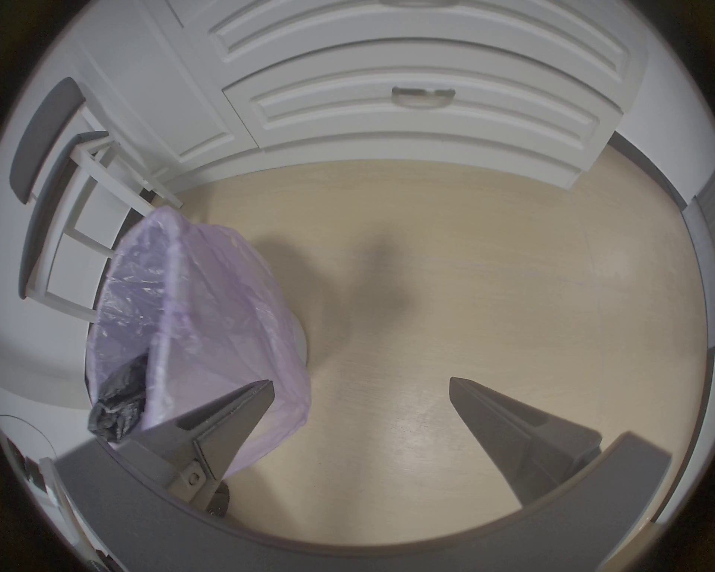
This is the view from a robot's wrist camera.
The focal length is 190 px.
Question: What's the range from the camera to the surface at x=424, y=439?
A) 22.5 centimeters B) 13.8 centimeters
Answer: A

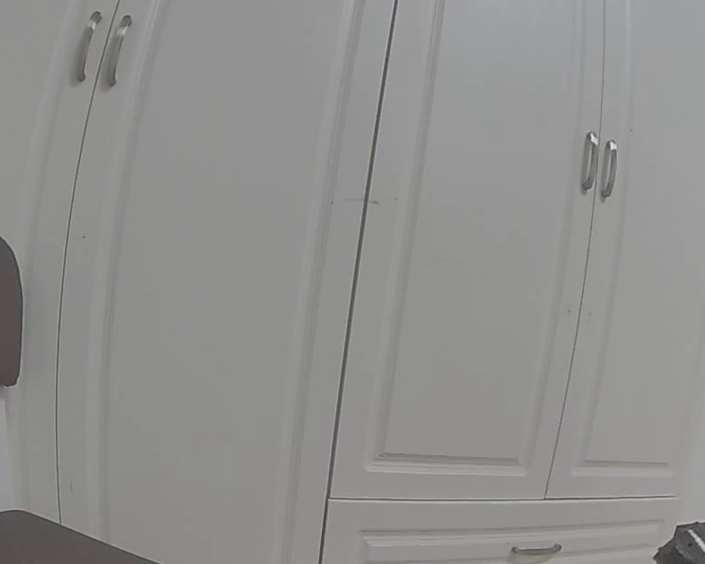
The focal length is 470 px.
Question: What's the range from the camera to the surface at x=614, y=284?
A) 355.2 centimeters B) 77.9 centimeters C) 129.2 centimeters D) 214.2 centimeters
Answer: B

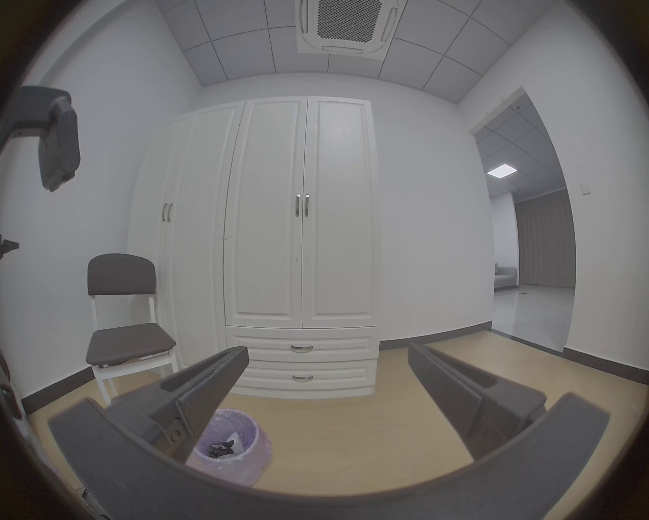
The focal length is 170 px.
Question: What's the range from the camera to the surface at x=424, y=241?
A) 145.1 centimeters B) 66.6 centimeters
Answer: A

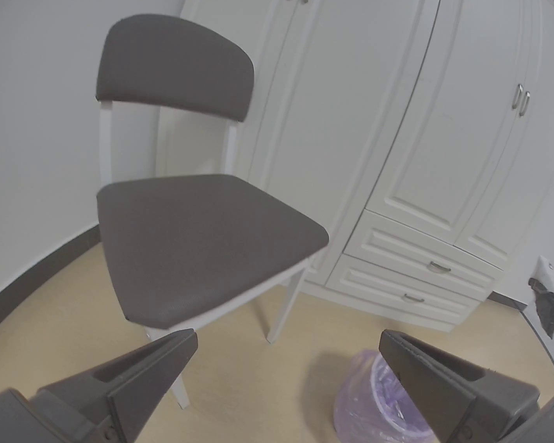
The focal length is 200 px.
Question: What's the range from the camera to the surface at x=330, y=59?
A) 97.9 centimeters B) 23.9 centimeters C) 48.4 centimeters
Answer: C

